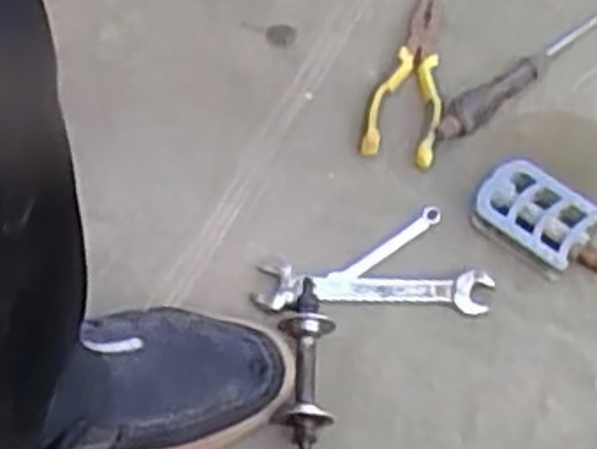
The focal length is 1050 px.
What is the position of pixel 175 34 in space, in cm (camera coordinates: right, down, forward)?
(-10.9, -16.7, 91.5)

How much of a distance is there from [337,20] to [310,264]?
0.795 ft

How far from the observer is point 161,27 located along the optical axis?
0.920 metres

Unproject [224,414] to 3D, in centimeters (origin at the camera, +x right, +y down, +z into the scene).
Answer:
(-5.0, 12.8, 71.8)

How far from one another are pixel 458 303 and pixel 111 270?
26.0cm

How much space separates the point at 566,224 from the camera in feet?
2.592

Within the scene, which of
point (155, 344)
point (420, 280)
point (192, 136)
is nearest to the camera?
point (155, 344)

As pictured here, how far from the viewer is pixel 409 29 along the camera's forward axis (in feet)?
2.908

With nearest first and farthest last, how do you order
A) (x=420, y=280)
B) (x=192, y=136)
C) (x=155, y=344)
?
(x=155, y=344) → (x=420, y=280) → (x=192, y=136)

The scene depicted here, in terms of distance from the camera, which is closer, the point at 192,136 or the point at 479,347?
the point at 479,347

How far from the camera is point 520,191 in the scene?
0.799 meters

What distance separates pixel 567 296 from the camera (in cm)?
77.7

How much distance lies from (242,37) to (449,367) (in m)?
0.348

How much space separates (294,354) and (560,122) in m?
0.287

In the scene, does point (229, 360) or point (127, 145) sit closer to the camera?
point (229, 360)

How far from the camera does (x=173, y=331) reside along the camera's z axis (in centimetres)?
72.3

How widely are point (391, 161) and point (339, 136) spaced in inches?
2.07

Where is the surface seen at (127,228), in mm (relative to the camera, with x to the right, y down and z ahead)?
(-131, 2, 809)

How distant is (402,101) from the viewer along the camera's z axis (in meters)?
0.859

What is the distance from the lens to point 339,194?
32.61 inches

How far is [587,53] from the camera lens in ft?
2.822

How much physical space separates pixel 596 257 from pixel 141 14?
1.446 ft

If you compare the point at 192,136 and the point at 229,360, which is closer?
the point at 229,360
